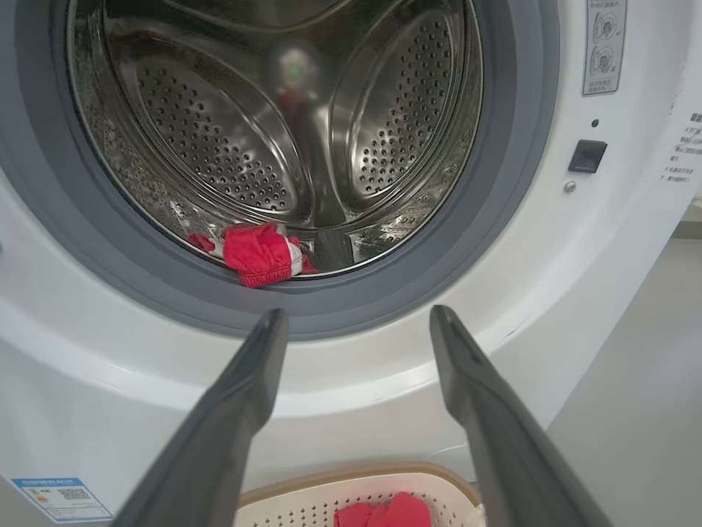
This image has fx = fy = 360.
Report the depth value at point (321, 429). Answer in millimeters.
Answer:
375 mm
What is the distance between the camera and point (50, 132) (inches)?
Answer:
8.3 in
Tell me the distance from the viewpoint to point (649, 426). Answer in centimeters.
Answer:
62.0 cm
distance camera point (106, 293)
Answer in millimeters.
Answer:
266 mm
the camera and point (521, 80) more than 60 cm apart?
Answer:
No
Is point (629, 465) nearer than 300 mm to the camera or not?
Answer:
No
